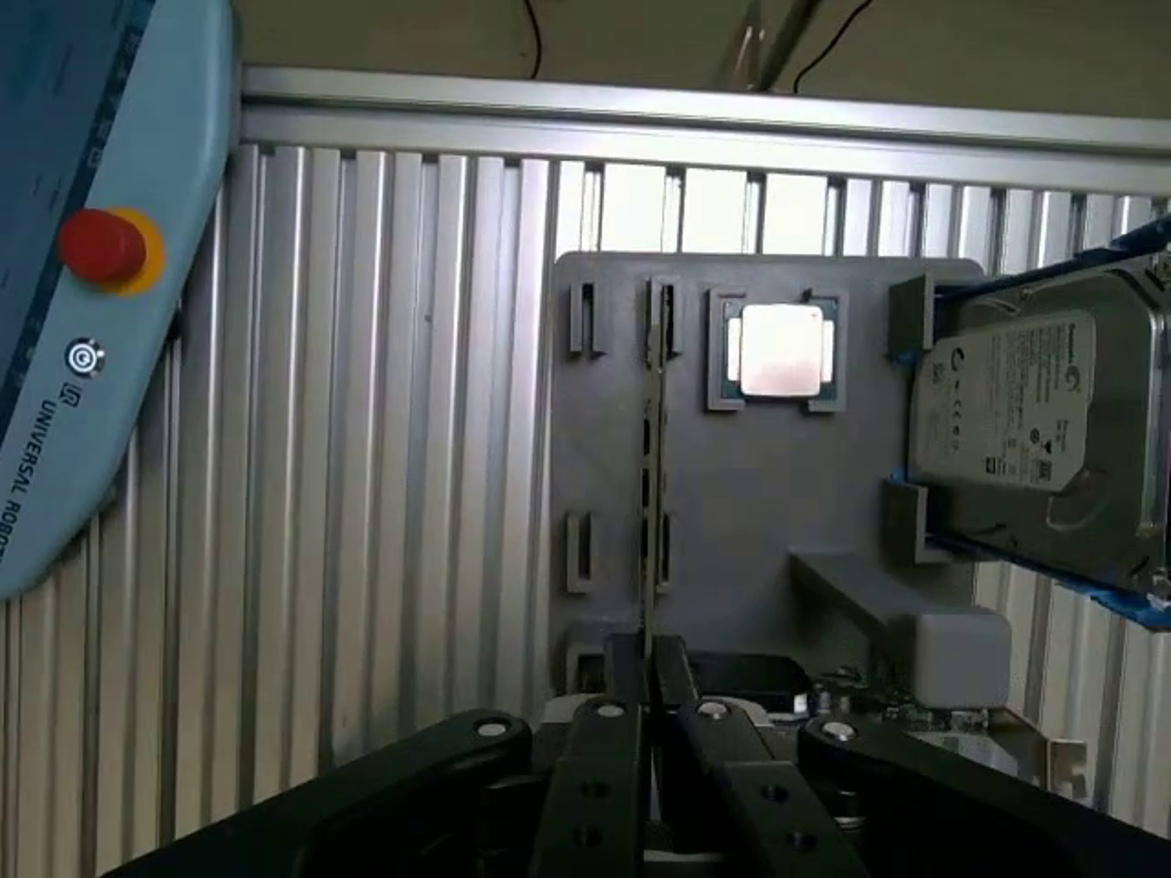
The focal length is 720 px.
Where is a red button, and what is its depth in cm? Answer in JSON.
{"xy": [99, 246], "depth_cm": 28.8}
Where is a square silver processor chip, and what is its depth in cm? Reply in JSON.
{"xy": [782, 337], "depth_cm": 33.1}
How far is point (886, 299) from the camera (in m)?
0.34
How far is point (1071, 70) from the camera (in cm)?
115.7
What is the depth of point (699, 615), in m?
0.35
